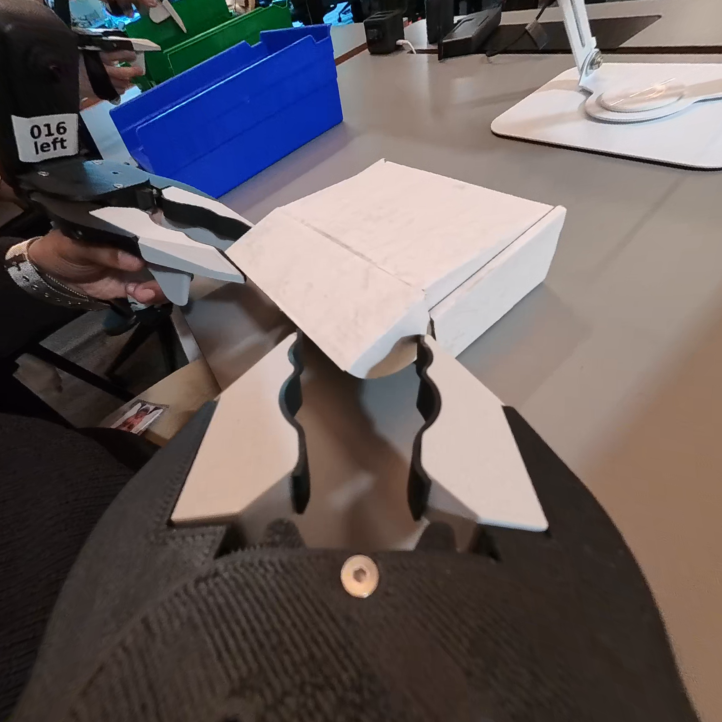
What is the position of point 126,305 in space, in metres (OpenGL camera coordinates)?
(-1.200, 0.290, -1.591)

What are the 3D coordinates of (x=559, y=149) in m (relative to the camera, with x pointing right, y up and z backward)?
(0.188, 0.201, -0.294)

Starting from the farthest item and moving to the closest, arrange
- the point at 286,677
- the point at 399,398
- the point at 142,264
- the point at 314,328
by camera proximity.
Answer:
the point at 142,264 > the point at 399,398 > the point at 314,328 > the point at 286,677

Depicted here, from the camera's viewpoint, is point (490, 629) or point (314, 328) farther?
point (314, 328)

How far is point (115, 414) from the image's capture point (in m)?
0.37

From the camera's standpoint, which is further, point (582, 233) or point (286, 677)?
point (582, 233)

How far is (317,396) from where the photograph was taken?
209mm

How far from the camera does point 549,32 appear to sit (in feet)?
1.51

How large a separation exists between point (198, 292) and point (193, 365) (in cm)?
12.4

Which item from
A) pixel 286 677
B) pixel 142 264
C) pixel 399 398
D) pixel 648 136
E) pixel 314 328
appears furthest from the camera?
pixel 648 136

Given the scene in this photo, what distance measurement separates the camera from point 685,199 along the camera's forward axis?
0.727 feet

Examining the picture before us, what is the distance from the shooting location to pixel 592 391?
0.543 feet

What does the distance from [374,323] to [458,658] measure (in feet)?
0.40

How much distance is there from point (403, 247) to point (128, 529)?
0.532ft

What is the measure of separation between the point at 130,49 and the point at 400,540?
40.00 inches

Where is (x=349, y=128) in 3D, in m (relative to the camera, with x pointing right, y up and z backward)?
(-0.017, 0.343, -0.456)

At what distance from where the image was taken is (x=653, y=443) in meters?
0.14

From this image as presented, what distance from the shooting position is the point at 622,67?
1.103ft

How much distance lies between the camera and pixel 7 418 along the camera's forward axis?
23.7cm

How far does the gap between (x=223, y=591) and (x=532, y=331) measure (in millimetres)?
202

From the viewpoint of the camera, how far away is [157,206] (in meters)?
0.26

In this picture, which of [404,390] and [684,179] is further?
[684,179]

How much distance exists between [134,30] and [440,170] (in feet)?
3.18
